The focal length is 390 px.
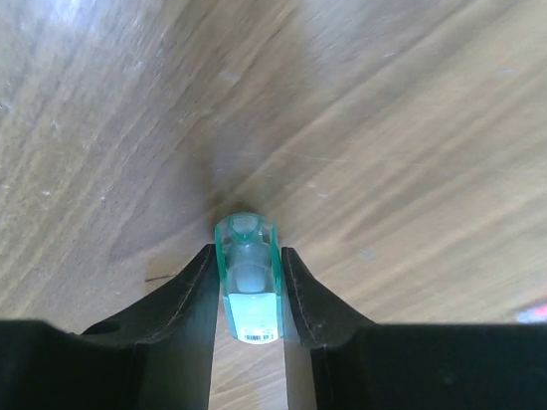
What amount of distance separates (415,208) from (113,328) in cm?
11.8

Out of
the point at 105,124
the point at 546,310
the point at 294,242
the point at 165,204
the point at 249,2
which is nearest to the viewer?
the point at 249,2

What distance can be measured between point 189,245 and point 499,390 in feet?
0.440

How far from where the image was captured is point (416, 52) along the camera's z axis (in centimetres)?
10.3

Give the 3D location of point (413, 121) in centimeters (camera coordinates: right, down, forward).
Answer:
(4.3, -2.6, 12.0)

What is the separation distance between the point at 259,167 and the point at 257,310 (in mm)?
60

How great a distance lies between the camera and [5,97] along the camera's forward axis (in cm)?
10.0

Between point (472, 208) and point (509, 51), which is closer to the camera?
point (509, 51)

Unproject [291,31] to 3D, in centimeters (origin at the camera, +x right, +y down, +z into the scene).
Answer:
(0.5, -4.3, 9.6)

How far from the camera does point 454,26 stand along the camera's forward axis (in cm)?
9.9

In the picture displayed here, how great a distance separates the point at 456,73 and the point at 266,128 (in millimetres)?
56

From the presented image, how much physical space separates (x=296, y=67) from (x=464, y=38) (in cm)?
4.4

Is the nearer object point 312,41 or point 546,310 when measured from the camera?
point 312,41

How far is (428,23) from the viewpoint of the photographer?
97mm

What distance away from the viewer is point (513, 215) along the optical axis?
161 mm

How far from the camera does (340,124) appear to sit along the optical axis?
0.118 m

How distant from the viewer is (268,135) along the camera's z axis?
0.389 feet

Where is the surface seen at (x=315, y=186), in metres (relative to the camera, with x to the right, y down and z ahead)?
(0.015, -0.006, 0.137)

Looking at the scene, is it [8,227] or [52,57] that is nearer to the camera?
[52,57]

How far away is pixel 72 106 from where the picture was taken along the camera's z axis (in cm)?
10.5

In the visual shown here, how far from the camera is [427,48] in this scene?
102mm

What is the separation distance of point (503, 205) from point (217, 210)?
4.44 inches

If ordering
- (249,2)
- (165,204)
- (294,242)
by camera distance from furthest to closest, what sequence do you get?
(294,242)
(165,204)
(249,2)
